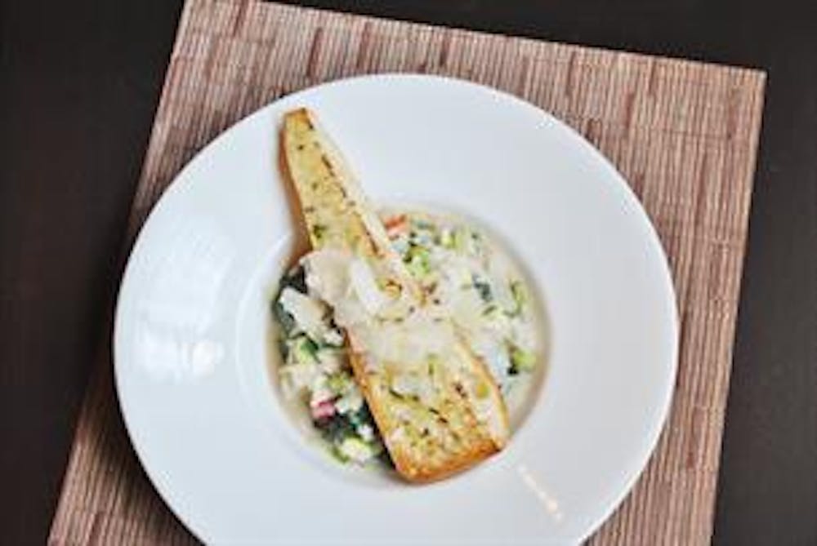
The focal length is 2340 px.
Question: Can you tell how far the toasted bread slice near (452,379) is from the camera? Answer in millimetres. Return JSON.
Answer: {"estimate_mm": 1059}

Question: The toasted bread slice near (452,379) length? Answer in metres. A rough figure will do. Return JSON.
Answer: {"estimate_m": 0.18}

